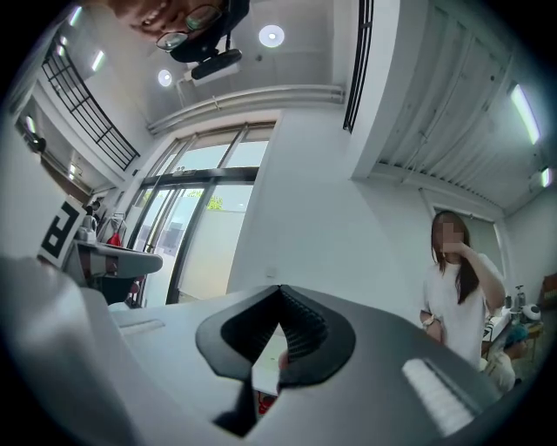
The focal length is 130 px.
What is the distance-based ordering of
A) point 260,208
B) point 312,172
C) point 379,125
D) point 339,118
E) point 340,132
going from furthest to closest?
point 339,118 > point 340,132 > point 312,172 > point 260,208 > point 379,125

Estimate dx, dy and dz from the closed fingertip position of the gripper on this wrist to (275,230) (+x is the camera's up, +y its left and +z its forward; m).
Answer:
(-0.051, 0.037, 1.168)

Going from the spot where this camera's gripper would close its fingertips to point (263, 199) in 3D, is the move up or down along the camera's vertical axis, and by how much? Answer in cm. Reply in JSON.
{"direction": "up", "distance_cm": 28.5}

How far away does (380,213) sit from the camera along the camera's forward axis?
1.213 metres

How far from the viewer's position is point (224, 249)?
1.587 metres

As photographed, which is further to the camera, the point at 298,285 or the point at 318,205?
the point at 318,205

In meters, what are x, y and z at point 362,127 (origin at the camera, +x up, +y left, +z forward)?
(0.914, -0.818, 1.020)

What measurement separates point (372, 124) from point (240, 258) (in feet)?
5.507

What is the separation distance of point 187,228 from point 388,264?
253.5 centimetres

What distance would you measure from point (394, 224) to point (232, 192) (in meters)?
2.214

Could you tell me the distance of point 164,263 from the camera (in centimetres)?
156.9

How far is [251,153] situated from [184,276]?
2.432 metres

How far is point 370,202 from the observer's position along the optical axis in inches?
50.52

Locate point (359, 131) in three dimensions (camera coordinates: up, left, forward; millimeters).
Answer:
(921, -830, 1091)

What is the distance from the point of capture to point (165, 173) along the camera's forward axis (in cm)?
251.7

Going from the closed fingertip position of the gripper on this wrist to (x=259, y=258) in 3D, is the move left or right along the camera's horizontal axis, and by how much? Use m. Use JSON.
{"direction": "left", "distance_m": 0.179}

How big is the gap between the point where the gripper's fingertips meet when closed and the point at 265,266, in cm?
110.0

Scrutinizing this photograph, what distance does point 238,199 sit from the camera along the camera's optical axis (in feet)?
6.354

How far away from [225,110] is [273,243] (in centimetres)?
392.3

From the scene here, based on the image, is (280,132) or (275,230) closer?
(275,230)

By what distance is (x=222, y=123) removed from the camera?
3.048 m

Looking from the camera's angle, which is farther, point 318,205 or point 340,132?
point 340,132

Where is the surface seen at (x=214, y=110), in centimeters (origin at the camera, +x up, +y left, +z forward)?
(311.6, 186.2, 286.8)

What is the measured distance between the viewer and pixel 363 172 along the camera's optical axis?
1.338 metres

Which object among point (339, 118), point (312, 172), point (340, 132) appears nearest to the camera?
point (312, 172)

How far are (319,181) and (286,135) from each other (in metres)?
1.158

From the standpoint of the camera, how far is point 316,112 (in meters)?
2.339
